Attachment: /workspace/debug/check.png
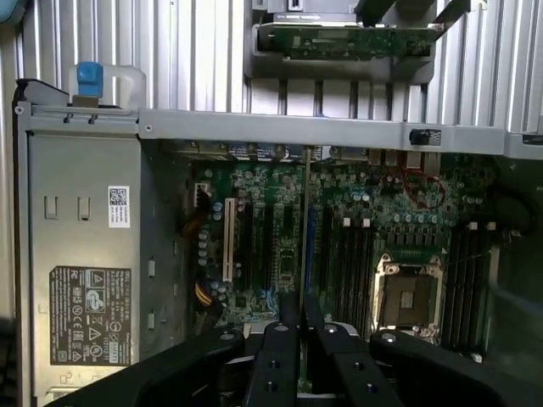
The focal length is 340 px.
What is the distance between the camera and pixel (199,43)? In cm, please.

35.5 cm.

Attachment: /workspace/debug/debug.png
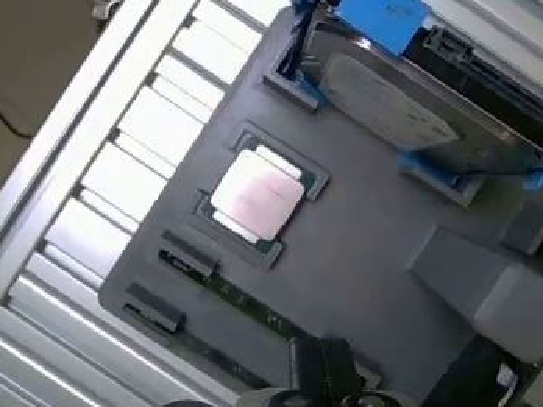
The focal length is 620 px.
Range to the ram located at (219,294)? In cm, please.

34.0 cm.

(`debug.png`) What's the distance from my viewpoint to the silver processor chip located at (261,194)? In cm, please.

34.0 cm.

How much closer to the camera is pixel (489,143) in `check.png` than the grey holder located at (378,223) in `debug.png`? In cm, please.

14.7 cm.

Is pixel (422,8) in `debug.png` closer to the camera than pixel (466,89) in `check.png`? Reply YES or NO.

YES.

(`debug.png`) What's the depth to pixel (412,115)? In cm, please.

25.2 cm.

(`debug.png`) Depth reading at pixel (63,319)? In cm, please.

37.0 cm.

